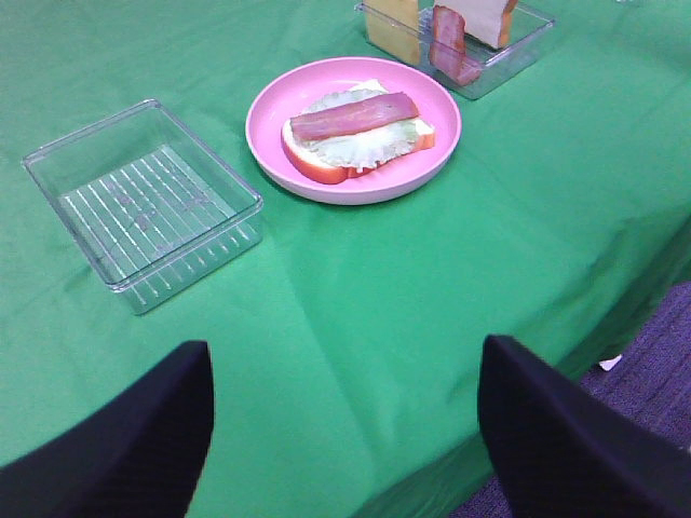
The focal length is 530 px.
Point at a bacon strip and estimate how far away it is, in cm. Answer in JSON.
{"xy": [380, 110], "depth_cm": 52.5}
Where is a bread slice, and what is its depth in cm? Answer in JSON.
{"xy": [495, 26], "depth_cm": 63.1}
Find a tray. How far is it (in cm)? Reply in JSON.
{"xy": [157, 210], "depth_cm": 49.0}
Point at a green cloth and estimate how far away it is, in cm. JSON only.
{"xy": [547, 237], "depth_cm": 46.0}
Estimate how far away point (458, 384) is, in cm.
37.9
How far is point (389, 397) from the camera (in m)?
0.371
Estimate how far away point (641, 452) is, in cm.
7.3
